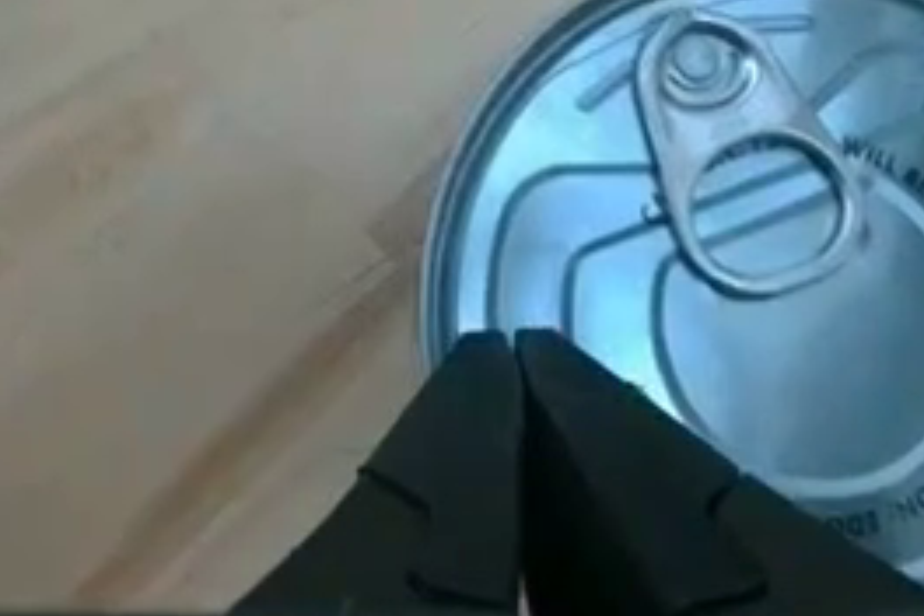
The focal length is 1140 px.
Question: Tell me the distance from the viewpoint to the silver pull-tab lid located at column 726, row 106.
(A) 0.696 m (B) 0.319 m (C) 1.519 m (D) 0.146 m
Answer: (D) 0.146 m

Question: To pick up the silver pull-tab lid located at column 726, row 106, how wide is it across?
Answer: 0.023 m

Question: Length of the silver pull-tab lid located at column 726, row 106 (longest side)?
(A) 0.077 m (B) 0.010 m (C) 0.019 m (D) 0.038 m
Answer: (D) 0.038 m

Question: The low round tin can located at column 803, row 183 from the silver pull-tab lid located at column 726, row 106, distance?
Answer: 0.014 m

